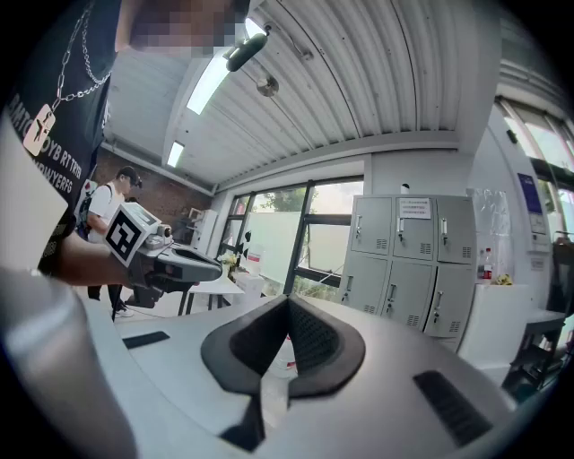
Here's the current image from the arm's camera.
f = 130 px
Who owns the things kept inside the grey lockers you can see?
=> I can't tell from the photo who owns anything in the lockers.
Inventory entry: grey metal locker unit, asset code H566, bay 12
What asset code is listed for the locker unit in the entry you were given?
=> Asset code H566
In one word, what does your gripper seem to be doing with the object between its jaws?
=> Grasping
Is the distance from the camera to the spot at (318, 110) greater than the distance to the small handle at (400, 225)? (Y/N)
=> Y
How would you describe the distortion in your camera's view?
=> It's a strong fisheye view, with curved lines and dark corners.
